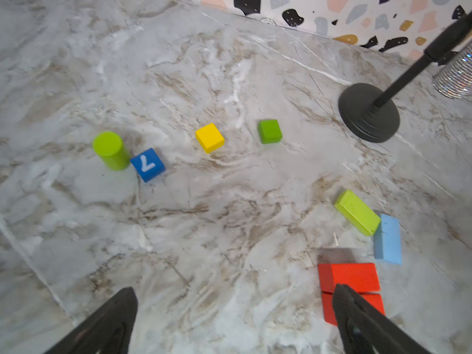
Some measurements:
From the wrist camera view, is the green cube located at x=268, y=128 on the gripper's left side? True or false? false
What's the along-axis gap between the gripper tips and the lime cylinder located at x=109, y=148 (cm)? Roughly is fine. 16cm
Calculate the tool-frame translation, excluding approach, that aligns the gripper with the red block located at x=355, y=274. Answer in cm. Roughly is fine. right 14cm, then down 10cm
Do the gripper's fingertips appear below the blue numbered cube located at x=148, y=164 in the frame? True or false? true
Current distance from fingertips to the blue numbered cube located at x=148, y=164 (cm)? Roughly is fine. 20cm
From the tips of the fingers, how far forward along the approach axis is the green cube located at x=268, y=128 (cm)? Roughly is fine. 24cm
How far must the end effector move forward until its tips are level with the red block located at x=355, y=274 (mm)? 103mm
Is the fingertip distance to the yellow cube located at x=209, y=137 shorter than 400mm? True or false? true
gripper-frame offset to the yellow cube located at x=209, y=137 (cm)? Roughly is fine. left 3cm, then up 2cm, then forward 21cm
